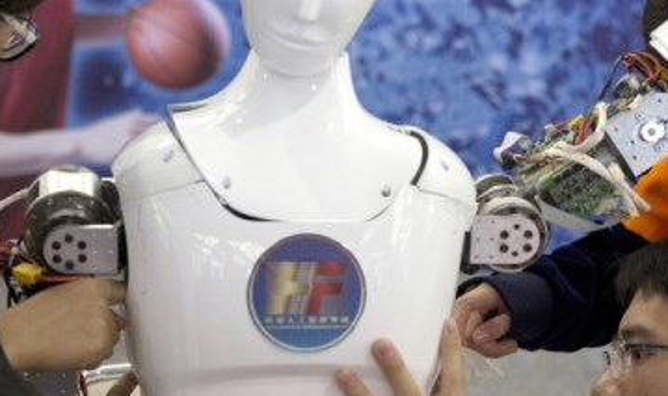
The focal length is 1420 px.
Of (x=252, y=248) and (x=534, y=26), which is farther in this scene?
(x=534, y=26)

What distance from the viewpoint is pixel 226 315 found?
4.23ft

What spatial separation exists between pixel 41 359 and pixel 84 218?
136mm

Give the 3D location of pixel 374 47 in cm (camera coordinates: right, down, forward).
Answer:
(11, -42, 394)

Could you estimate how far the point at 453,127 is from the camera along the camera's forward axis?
402 cm

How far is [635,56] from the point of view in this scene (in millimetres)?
1440

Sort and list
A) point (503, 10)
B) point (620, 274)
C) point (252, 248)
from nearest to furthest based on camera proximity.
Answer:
point (252, 248) → point (620, 274) → point (503, 10)

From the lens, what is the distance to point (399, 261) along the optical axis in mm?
1315

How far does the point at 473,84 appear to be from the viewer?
157 inches

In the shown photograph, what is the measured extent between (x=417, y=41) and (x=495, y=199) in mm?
2596

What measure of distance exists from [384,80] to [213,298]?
272cm

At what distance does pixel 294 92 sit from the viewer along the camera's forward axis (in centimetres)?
135

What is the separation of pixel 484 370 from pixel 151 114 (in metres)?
2.56

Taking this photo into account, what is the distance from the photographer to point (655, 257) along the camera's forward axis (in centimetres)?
146

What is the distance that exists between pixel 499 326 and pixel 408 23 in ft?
7.93

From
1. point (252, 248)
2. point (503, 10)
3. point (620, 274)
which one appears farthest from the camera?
point (503, 10)

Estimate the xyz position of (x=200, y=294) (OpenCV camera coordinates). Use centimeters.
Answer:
(-12, 9, 129)

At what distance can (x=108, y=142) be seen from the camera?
4.04m

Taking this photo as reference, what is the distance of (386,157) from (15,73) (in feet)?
9.28

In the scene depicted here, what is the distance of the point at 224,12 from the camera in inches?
156

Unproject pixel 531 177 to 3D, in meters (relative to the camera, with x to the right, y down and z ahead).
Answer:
(0.20, -0.02, 1.41)

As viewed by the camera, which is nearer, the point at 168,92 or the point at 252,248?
the point at 252,248

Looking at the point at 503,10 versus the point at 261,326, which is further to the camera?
the point at 503,10
